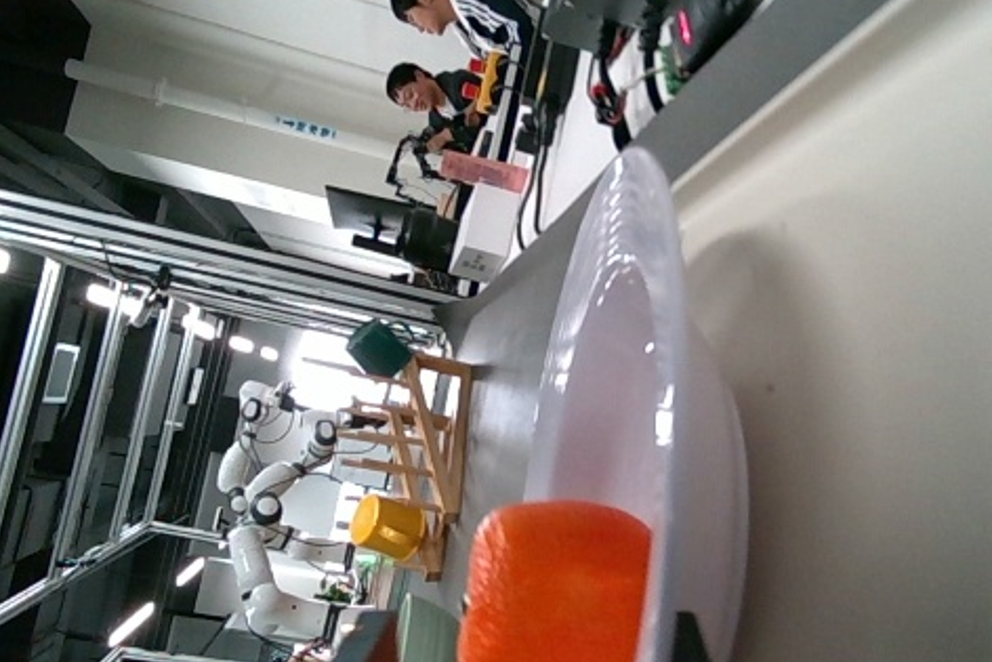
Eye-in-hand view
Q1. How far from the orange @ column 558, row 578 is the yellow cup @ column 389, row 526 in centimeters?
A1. approximately 80.1 centimeters

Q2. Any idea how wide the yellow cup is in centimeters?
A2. approximately 8.7 centimeters

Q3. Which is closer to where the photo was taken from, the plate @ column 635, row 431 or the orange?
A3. the orange

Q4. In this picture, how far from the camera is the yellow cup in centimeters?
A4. approximately 97.6 centimeters

